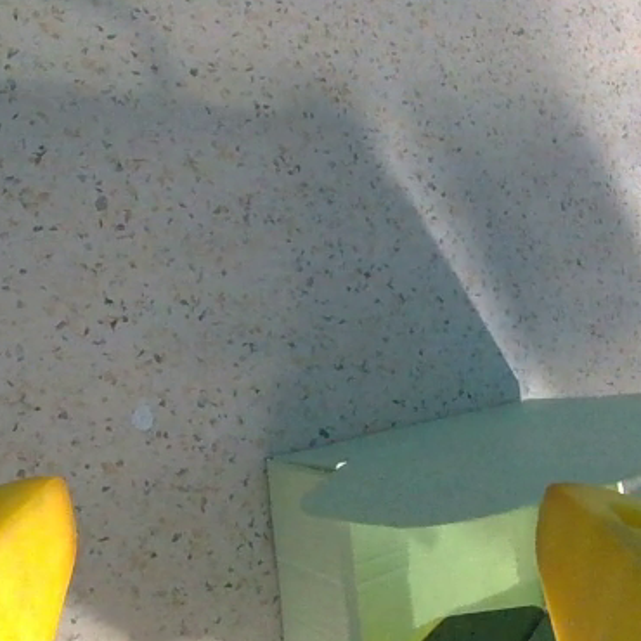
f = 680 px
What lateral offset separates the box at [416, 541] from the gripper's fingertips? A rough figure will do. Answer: right: 0.04 metres
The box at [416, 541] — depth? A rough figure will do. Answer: about 0.25 metres
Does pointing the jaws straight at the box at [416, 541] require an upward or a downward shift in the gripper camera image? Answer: down
